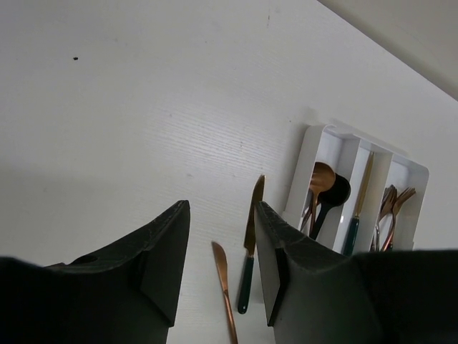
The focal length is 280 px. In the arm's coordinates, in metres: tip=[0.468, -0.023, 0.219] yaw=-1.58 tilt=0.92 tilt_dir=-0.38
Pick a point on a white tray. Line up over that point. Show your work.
White tray: at (339, 147)
Where the gripper would land: (153, 181)
Error right in the image ≈ 0.290 m
Error up in the image ≈ 0.045 m
Image right, in the arm's axes = (cos(yaw), sin(yaw)) = (cos(-1.58), sin(-1.58)) = (-0.009, -1.000)
Image up, in the arm's axes = (-sin(yaw), cos(yaw)) = (1.000, -0.009)
Move = error right * image right + error up * image up = 0.290 * (-0.009, -1.000) + 0.045 * (1.000, -0.009) = (0.042, -0.290) m
Goal = tip + move = (0.468, -0.023) + (0.042, -0.290) = (0.510, -0.313) m
Length of the move = sqrt(0.042^2 + (-0.290)^2) = 0.293 m
Lined up to begin with (within 0.02 m)? 0.293 >= 0.02, so no
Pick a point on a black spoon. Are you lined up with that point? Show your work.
Black spoon: at (336, 196)
Where the gripper would land: (153, 181)
Error right in the image ≈ 0.254 m
Error up in the image ≈ -0.030 m
Image right, in the arm's axes = (cos(yaw), sin(yaw)) = (cos(-1.58), sin(-1.58)) = (-0.009, -1.000)
Image up, in the arm's axes = (-sin(yaw), cos(yaw)) = (1.000, -0.009)
Move = error right * image right + error up * image up = 0.254 * (-0.009, -1.000) + (-0.030) * (1.000, -0.009) = (-0.032, -0.254) m
Goal = tip + move = (0.468, -0.023) + (-0.032, -0.254) = (0.436, -0.277) m
Length of the move = sqrt((-0.032)^2 + (-0.254)^2) = 0.256 m
Lined up (within 0.02 m)? 0.256 >= 0.02, so no
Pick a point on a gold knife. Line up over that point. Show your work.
Gold knife: at (218, 252)
Where the gripper would land: (153, 181)
Error right in the image ≈ 0.084 m
Error up in the image ≈ -0.099 m
Image right, in the arm's axes = (cos(yaw), sin(yaw)) = (cos(-1.58), sin(-1.58)) = (-0.009, -1.000)
Image up, in the arm's axes = (-sin(yaw), cos(yaw)) = (1.000, -0.009)
Move = error right * image right + error up * image up = 0.084 * (-0.009, -1.000) + (-0.099) * (1.000, -0.009) = (-0.100, -0.083) m
Goal = tip + move = (0.468, -0.023) + (-0.100, -0.083) = (0.368, -0.106) m
Length of the move = sqrt((-0.100)^2 + (-0.083)^2) = 0.130 m
Lined up to begin with (within 0.02 m)? 0.130 >= 0.02, so no
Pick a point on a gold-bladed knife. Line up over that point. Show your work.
Gold-bladed knife: at (258, 191)
Where the gripper would land: (153, 181)
Error right in the image ≈ 0.144 m
Error up in the image ≈ -0.020 m
Image right, in the arm's axes = (cos(yaw), sin(yaw)) = (cos(-1.58), sin(-1.58)) = (-0.009, -1.000)
Image up, in the arm's axes = (-sin(yaw), cos(yaw)) = (1.000, -0.009)
Move = error right * image right + error up * image up = 0.144 * (-0.009, -1.000) + (-0.020) * (1.000, -0.009) = (-0.021, -0.144) m
Goal = tip + move = (0.468, -0.023) + (-0.021, -0.144) = (0.447, -0.167) m
Length of the move = sqrt((-0.021)^2 + (-0.144)^2) = 0.146 m
Lined up to begin with (within 0.02 m)? 0.146 >= 0.02, so no
